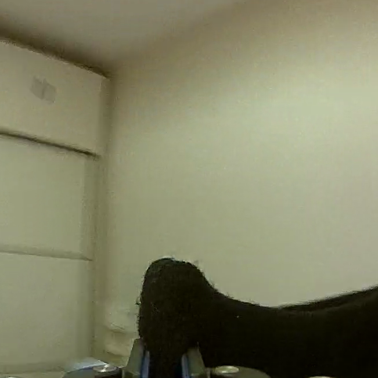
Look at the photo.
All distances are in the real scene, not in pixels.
Distance of pixel x=113, y=229 relative to pixel x=300, y=153?
Just about 121 centimetres.

Between pixel x=25, y=122 and pixel x=126, y=259, what's the distance?
~94 centimetres

depth of pixel x=300, y=153
170 centimetres.

Ranking pixel x=291, y=294 and pixel x=134, y=177 by distance from the camera, which comes out farther?
I'd go with pixel x=134, y=177.

How far does the camera sit from pixel x=25, y=122?
That's 223 centimetres.

Is pixel x=126, y=259 in excess of 440 centimetres from the lens? Yes or no?
no

Distance between pixel x=360, y=38 and pixel x=134, y=177 please
Straight line: 140 centimetres.

